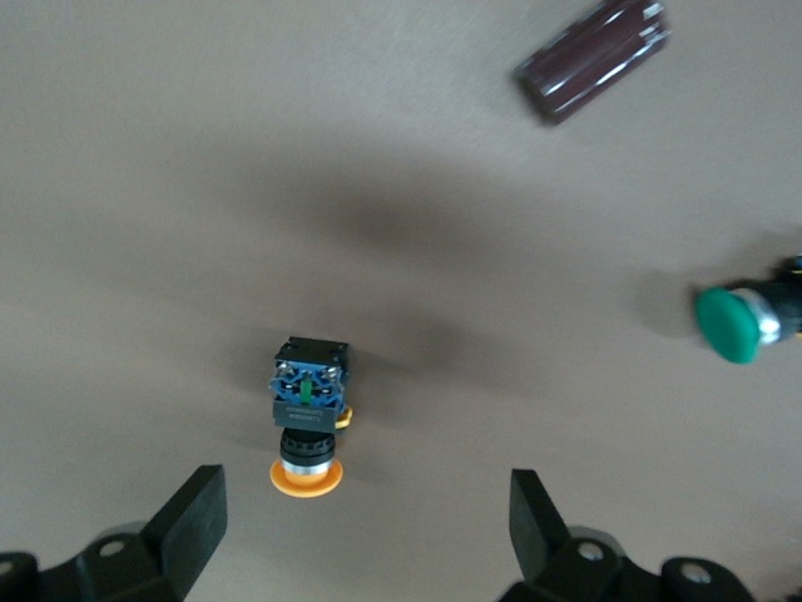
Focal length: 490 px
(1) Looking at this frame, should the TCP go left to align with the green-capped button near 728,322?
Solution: no
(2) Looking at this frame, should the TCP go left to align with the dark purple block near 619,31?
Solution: no
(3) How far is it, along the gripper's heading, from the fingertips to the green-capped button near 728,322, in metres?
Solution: 0.065
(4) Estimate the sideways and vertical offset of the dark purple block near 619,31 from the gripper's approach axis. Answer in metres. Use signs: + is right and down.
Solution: (0.095, -0.161)
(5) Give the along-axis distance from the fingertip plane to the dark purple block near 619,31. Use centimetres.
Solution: 4.0
